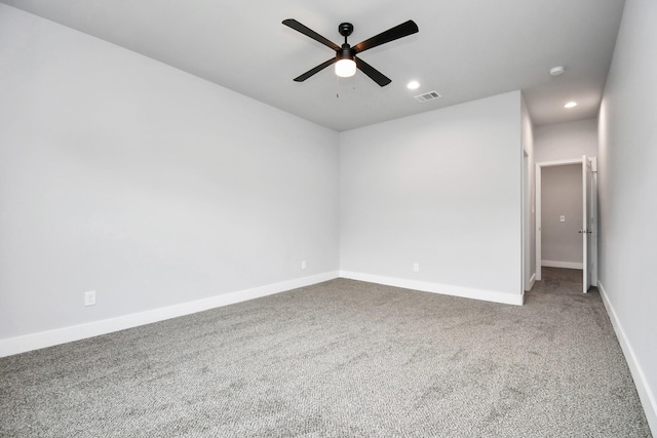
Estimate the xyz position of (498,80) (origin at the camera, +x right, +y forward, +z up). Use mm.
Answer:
(2044, 3646, 1667)

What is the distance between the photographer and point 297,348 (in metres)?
2.61

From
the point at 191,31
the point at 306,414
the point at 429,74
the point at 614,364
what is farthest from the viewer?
the point at 429,74

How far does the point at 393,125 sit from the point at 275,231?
265 cm

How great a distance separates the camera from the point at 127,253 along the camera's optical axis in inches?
120

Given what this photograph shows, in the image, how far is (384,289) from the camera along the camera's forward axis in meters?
4.73

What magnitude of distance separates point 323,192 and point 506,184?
2841 millimetres

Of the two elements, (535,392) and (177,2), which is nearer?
(535,392)

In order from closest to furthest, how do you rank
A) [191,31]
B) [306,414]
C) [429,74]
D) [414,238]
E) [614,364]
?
[306,414]
[614,364]
[191,31]
[429,74]
[414,238]

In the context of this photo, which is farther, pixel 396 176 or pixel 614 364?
pixel 396 176

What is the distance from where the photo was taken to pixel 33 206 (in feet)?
8.32

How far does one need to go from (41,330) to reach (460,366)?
11.3 feet

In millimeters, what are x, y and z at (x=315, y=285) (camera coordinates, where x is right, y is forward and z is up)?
(-213, 5027, -1107)

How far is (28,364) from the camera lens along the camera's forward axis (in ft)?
7.47

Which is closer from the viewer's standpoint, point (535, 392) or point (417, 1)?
point (535, 392)

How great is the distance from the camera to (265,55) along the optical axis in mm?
3135

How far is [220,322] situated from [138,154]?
1959 mm

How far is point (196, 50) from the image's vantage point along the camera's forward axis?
3.07 meters

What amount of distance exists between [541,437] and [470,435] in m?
0.35

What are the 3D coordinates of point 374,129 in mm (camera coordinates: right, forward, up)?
(807, 5355, 1578)

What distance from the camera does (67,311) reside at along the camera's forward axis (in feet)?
8.83

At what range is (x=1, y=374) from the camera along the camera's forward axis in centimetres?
212

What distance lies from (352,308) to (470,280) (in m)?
1.81
